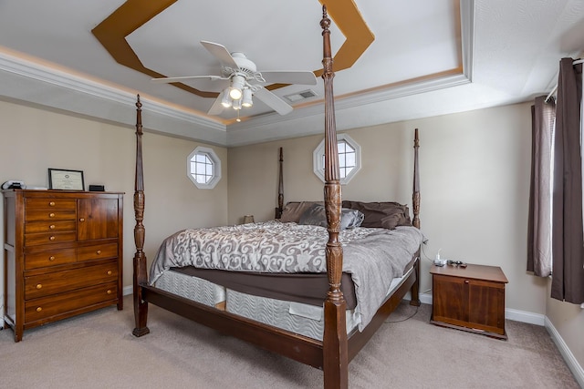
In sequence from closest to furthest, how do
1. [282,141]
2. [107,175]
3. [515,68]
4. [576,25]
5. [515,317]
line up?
[576,25] → [515,68] → [515,317] → [107,175] → [282,141]

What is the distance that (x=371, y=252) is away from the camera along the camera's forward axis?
1936 millimetres

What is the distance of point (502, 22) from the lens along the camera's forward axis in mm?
1757

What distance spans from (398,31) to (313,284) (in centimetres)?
200

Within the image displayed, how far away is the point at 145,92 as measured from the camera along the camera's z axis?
3580 millimetres

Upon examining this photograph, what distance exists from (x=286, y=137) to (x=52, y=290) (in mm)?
3412

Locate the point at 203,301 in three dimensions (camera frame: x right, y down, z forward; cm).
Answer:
(-69, 84, 227)

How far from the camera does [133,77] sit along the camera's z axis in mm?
3125

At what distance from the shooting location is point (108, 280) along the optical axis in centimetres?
325

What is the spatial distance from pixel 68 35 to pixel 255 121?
2447mm

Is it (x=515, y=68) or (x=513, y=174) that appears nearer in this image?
(x=515, y=68)

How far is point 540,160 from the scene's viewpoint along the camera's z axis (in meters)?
2.67

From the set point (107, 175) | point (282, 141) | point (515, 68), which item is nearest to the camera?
point (515, 68)

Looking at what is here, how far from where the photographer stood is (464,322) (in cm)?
271

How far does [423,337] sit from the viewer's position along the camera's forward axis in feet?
8.55

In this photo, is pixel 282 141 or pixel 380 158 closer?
pixel 380 158

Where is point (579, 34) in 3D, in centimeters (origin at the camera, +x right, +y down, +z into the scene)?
(180, -101, 181)

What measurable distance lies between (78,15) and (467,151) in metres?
3.83

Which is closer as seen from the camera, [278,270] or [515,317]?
[278,270]

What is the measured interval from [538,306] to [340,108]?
3.03m

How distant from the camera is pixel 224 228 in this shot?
305cm

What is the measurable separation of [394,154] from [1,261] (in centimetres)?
454

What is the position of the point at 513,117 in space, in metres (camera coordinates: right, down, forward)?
(2.37, -0.82, 3.09)
